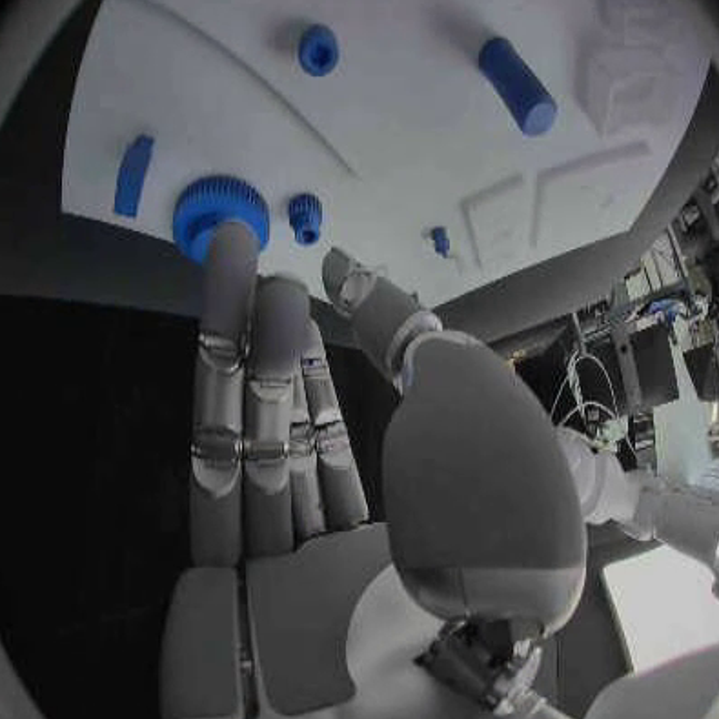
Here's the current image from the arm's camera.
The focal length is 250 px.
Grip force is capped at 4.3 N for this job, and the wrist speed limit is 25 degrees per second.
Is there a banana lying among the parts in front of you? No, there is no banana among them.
Which is at a greater distance from the camera, pixel column 346, row 179 or pixel column 428, row 293? pixel column 428, row 293
Depth reading at pixel column 308, row 153? 115mm
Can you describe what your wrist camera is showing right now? My grey robotic hand is reaching toward a pale surface with several blue parts on it, including a toothed gear, and there is equipment in the background at the right.
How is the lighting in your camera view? The lighting is uneven, with a dim, shadowy left side and a brighter area at the lower right.
Range to the blue gear seen at column 215, row 213? 117mm
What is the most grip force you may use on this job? 4.3 N
